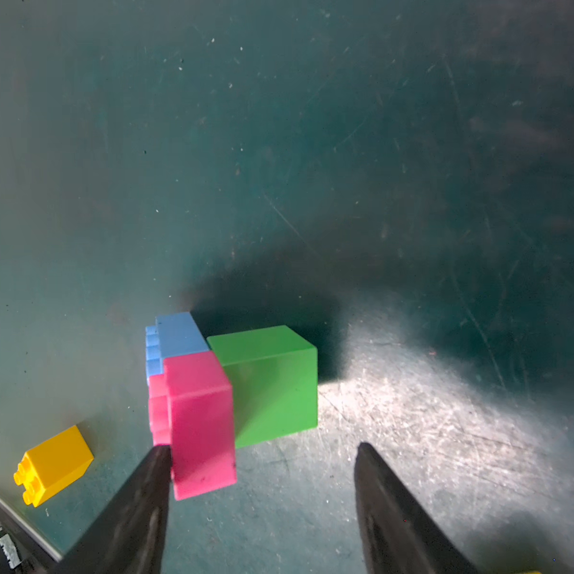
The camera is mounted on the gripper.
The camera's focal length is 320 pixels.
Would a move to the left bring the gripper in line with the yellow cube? Yes.
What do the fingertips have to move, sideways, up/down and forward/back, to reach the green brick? Right: 0.2 inches, up: 0.4 inches, forward: 1.3 inches.
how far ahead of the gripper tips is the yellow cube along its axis 4.1 inches.
